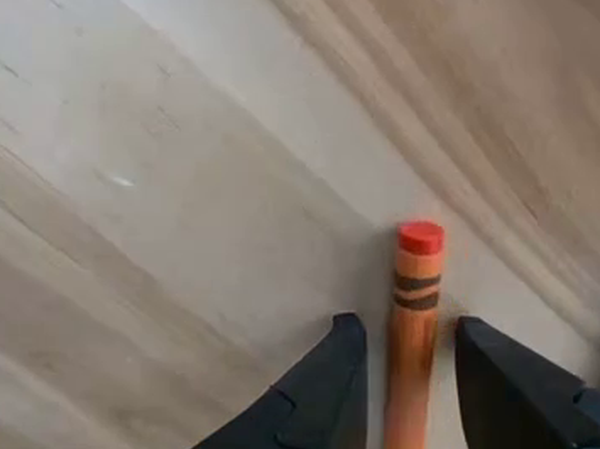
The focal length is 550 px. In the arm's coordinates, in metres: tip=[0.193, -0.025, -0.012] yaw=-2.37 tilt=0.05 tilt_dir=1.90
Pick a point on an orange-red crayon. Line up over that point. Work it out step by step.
Orange-red crayon: at (418, 260)
Going straight down, the gripper lands at: (420, 339)
Error right in the image ≈ -0.002 m
Error up in the image ≈ 0.020 m
Image right, in the arm's axes = (cos(yaw), sin(yaw)) = (cos(-2.37), sin(-2.37)) = (-0.717, -0.697)
Image up, in the arm's axes = (-sin(yaw), cos(yaw)) = (0.697, -0.717)
Move = error right × image right + error up × image up = -0.002 × (-0.717, -0.697) + 0.020 × (0.697, -0.717) = (0.015, -0.013) m
Goal = tip + move = (0.193, -0.025) + (0.015, -0.013) = (0.208, -0.038) m
Distance to move = √(0.015² + (-0.013)²) = 0.01985 m
Lined up before the move (within 0.02 m)? 0.01985 < 0.02, so yes
